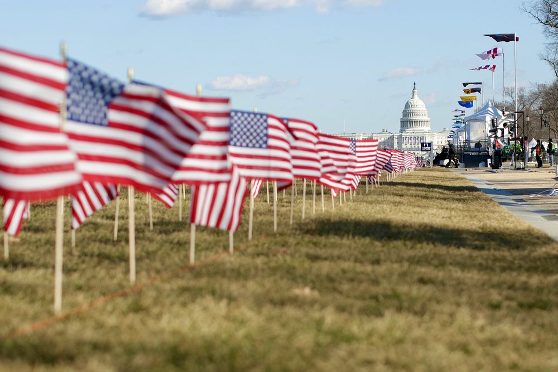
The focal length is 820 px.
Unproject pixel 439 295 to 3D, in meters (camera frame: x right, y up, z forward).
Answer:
(1.45, -0.99, 7.47)

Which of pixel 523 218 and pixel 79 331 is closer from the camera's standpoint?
pixel 79 331

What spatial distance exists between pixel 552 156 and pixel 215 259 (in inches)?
2529

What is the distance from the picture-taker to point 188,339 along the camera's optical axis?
543 cm

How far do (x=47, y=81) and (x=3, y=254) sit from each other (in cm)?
437

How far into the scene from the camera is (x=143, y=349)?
515 cm

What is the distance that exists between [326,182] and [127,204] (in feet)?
16.3

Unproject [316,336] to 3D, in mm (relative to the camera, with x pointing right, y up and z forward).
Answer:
(255, -1036, 5668)

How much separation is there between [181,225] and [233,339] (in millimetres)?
8218

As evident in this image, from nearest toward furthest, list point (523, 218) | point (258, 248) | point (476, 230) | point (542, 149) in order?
point (258, 248) < point (476, 230) < point (523, 218) < point (542, 149)

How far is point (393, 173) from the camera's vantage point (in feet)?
158

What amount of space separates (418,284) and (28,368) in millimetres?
4373

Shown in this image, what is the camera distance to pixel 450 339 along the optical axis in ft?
18.9

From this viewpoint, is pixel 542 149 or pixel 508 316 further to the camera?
pixel 542 149

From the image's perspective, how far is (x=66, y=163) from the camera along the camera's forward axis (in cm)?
627

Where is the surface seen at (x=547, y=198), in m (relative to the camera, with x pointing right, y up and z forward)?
(8.33, -0.40, 25.56)

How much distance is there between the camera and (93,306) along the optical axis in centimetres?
652

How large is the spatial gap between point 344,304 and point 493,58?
73.8 meters

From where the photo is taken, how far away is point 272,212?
55.9 feet

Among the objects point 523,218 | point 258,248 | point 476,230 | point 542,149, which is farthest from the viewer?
point 542,149

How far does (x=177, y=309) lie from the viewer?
6316 millimetres

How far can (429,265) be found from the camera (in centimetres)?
956

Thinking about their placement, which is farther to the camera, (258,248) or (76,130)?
(258,248)
